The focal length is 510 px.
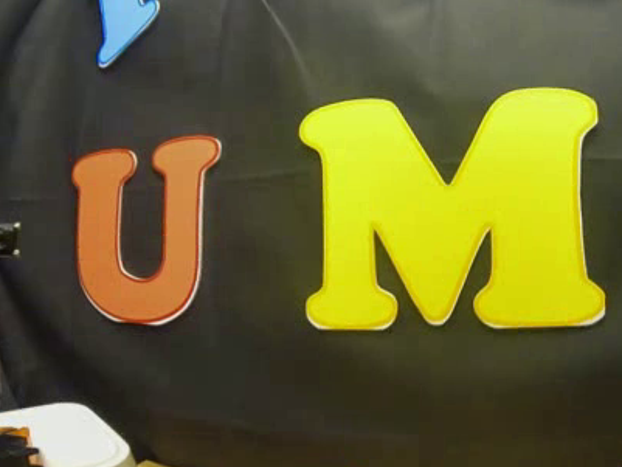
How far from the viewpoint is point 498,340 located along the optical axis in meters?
0.519

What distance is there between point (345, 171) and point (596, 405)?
443mm

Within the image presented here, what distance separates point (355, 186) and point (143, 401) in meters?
0.525

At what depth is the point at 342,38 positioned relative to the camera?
2.034 ft

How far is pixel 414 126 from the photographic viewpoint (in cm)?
56.8

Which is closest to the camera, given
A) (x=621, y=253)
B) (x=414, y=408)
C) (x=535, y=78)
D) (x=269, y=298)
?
(x=621, y=253)

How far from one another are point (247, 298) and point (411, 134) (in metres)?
0.318

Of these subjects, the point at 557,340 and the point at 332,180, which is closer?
the point at 557,340

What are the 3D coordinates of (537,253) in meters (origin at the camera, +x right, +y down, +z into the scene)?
(0.245, 0.024, 0.499)

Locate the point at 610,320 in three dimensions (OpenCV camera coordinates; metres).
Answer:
(0.323, 0.109, 0.462)

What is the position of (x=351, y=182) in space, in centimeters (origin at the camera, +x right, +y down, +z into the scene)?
(4.7, -6.9, 59.7)

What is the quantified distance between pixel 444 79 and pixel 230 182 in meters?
0.315

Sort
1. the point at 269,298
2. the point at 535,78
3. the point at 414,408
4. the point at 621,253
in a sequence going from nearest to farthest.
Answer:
the point at 621,253 < the point at 535,78 < the point at 414,408 < the point at 269,298

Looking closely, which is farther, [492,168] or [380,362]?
[380,362]

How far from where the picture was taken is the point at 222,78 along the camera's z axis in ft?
2.248

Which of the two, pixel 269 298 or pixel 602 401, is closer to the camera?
pixel 602 401

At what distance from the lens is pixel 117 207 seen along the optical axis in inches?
29.99

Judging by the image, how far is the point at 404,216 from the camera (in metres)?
0.567

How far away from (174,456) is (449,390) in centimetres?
52.0

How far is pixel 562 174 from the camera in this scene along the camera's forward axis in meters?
0.488

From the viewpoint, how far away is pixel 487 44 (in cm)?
53.7

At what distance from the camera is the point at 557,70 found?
0.498m

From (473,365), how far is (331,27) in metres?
0.528
